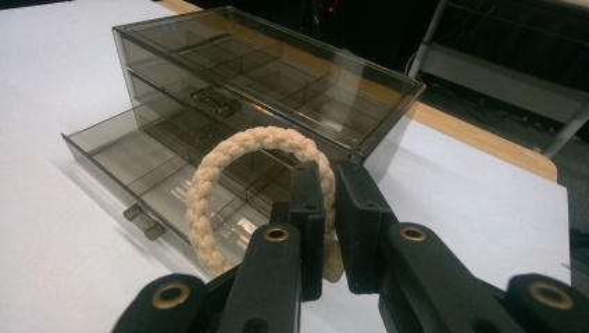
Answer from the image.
Estimate, in the real 3D scene, the distance from the spot at x=245, y=174 to the spot at x=189, y=317. Reply in plain English.
Answer: Straight line: 200 mm.
Hey, which is nearer the camera, the spot at x=523, y=113 or the spot at x=189, y=317? Reply in plain English.
Answer: It looks like the spot at x=189, y=317 is nearer.
closer to camera: the spot at x=71, y=47 or the spot at x=442, y=206? Reply in plain English.
Answer: That would be the spot at x=442, y=206.
